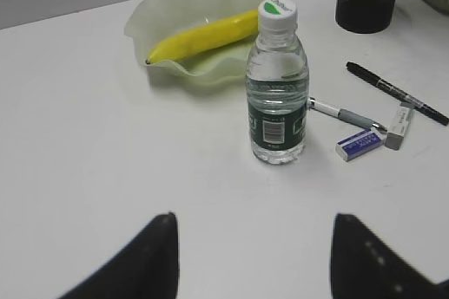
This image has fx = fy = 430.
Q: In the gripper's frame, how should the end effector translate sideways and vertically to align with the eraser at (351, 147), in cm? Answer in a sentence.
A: Move the gripper 10.6 cm right and 10.0 cm down.
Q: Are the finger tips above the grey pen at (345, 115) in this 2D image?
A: No.
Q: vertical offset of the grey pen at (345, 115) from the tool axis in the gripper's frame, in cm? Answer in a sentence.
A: It's 8.1 cm down in the gripper's frame.
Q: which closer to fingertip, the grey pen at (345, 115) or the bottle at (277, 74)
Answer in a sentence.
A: That's the bottle.
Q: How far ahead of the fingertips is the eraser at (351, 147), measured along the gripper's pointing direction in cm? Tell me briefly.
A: Looks like 30.8 cm.
